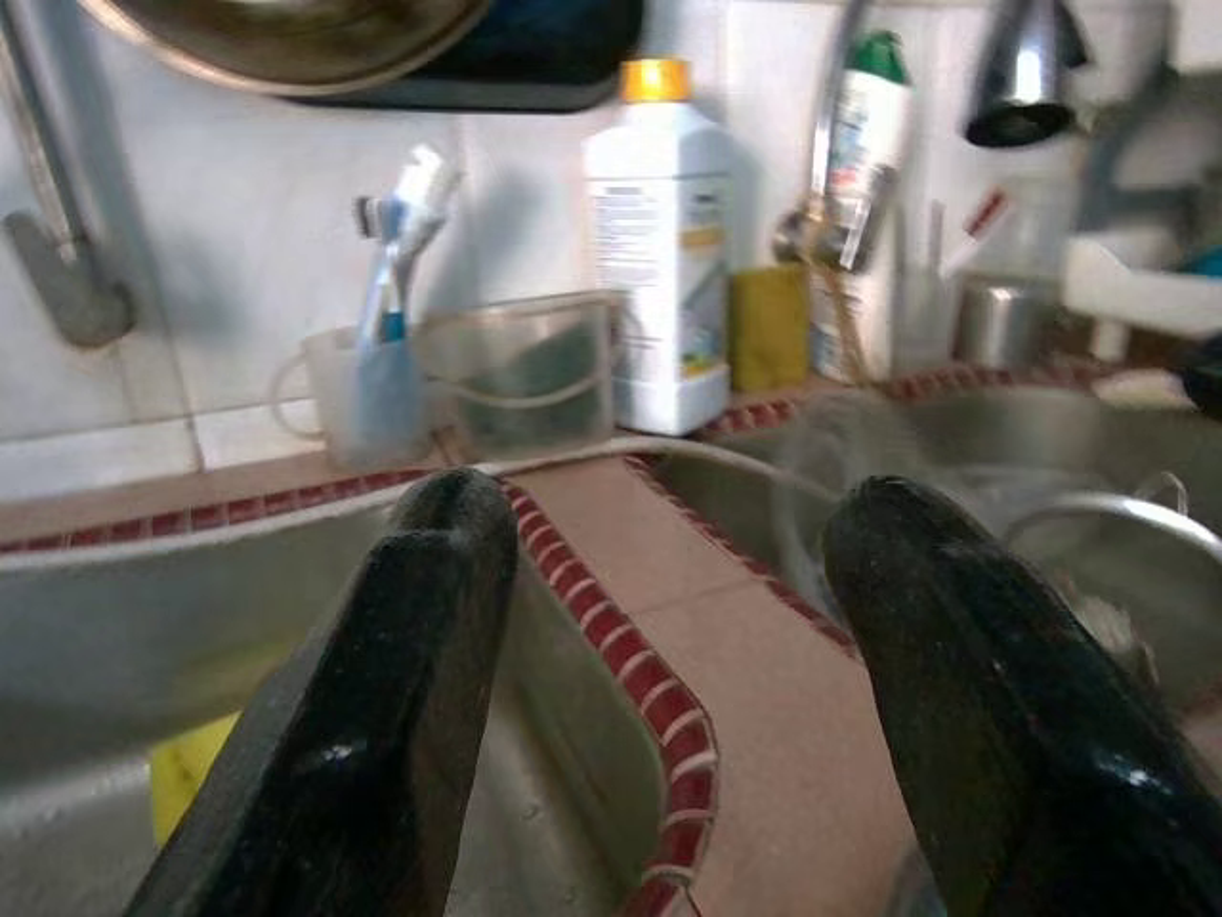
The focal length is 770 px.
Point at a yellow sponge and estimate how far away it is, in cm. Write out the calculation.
Location: (770, 297)
Edge pixels: (768, 268), (768, 388)
Span in the image = 388 − 268 = 120 px
True span ≈ 9.0 cm
Depth = focal length × true span / span in the image = 770 × 9.0 / 120 = 57.8 cm
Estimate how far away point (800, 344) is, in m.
0.598
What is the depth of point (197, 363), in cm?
46.7
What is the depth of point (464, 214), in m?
0.501
